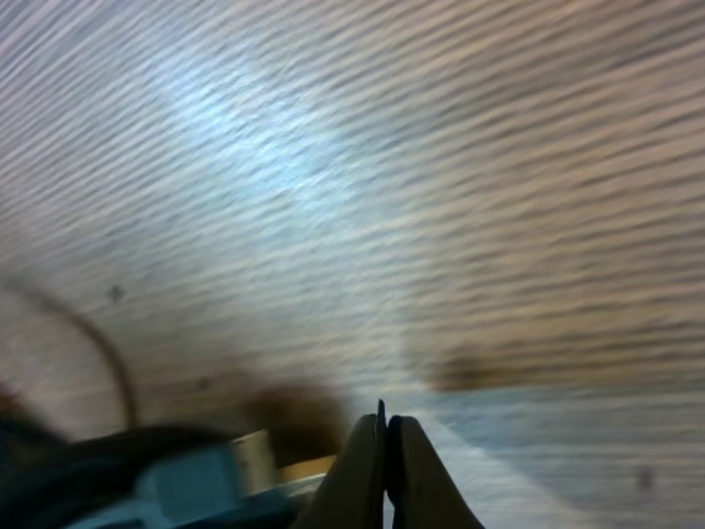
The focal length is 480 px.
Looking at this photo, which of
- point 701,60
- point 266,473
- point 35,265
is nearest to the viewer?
point 701,60

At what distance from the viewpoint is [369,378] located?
111 mm

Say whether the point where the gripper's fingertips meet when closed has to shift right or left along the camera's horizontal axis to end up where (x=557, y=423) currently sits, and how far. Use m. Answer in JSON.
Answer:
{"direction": "right", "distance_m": 0.034}

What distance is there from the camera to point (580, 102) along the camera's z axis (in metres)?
0.07

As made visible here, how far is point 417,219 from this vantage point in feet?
0.31

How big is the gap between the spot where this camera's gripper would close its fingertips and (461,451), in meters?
0.02

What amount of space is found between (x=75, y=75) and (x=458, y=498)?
4.98 inches

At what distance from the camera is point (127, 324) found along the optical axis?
0.14 m

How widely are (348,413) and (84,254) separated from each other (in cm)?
8.9

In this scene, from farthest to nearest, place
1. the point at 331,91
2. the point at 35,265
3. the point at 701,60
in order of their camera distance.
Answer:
the point at 35,265 > the point at 331,91 > the point at 701,60

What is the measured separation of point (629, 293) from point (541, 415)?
0.03 metres

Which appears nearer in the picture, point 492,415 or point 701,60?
point 701,60

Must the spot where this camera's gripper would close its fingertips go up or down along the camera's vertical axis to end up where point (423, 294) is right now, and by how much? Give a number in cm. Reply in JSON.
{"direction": "up", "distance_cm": 2.8}

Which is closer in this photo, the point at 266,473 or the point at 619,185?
the point at 619,185

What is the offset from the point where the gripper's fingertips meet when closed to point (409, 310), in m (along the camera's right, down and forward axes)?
(0.005, -0.025, 0.006)

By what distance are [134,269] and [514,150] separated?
105mm

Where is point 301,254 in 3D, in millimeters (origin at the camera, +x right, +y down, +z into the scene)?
(-11, -2, 108)

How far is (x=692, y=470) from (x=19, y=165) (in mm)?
181

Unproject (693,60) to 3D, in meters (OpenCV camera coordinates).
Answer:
(0.050, -0.030, 0.066)

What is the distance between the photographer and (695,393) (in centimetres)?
8.0

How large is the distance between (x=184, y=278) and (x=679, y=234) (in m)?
0.11

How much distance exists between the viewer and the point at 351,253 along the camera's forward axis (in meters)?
0.10

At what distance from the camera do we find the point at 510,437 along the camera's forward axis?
0.10m

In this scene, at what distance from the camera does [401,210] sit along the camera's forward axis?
94mm

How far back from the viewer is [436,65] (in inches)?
3.24

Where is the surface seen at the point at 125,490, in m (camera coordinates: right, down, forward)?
(-0.055, 0.055, 0.119)
